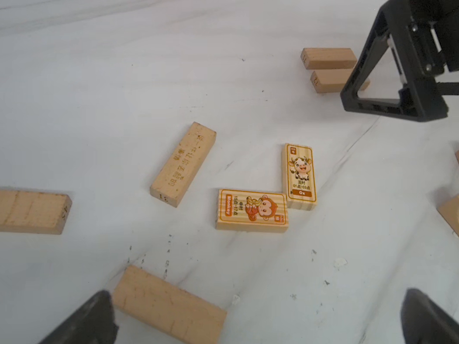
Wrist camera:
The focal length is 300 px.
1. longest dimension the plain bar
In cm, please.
approx. 7.5 centimetres
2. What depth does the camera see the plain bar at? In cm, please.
approx. 19.6 centimetres
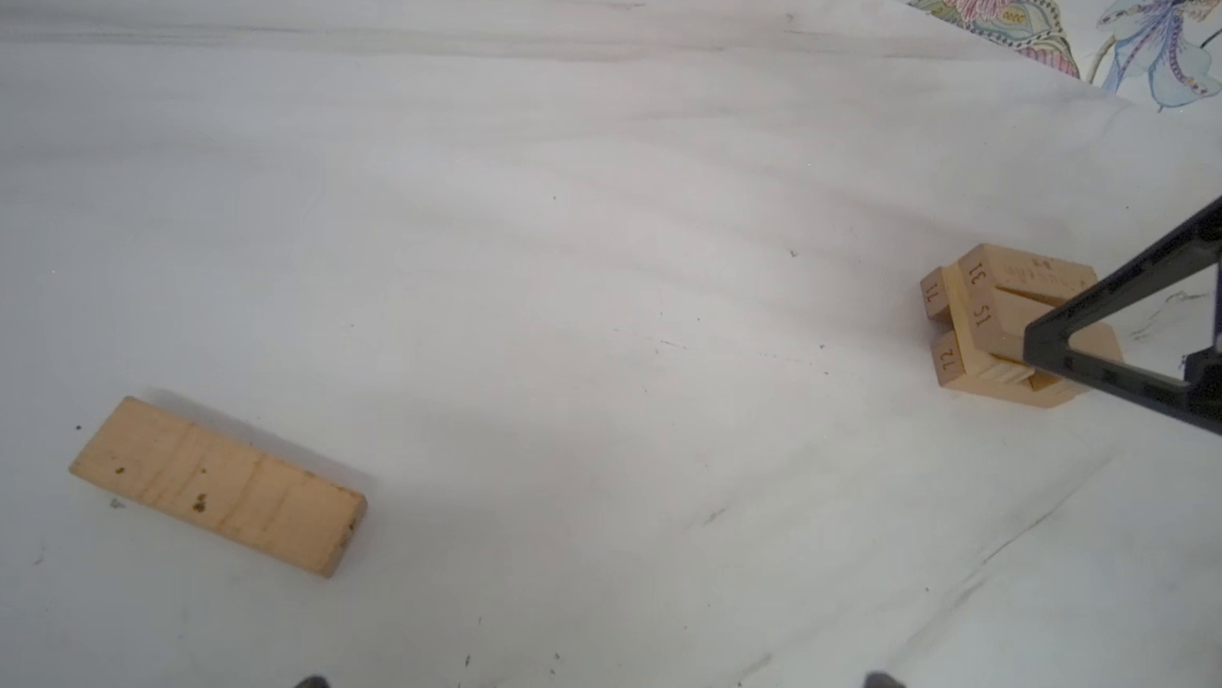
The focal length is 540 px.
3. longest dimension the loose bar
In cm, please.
approx. 7.8 centimetres
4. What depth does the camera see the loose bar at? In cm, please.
approx. 16.0 centimetres
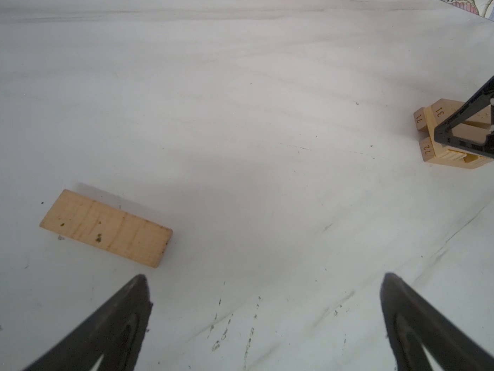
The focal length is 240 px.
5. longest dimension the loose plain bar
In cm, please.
approx. 7.6 centimetres
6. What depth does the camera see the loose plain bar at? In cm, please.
approx. 15.8 centimetres
